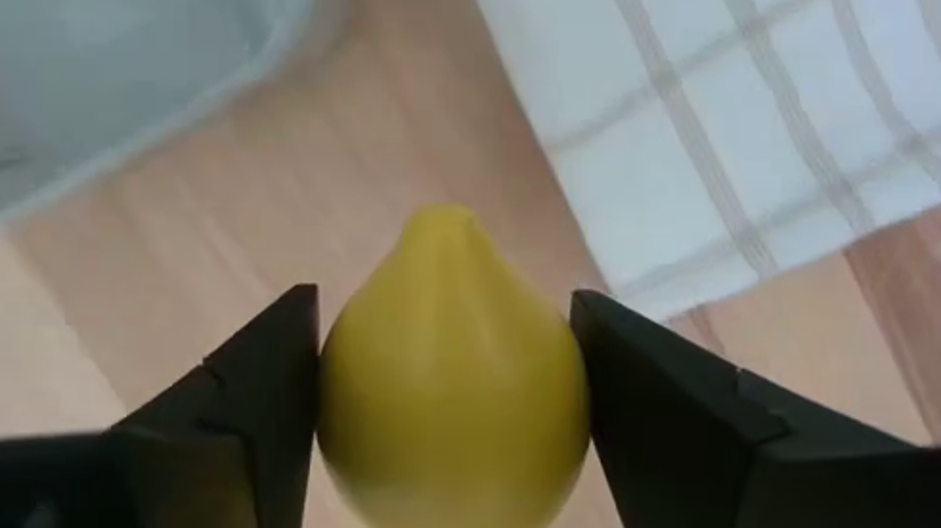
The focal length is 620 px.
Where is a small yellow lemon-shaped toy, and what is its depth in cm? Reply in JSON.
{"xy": [452, 381], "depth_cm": 7.9}
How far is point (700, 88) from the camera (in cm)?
16.3
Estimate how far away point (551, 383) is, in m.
0.083
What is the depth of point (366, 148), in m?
0.187
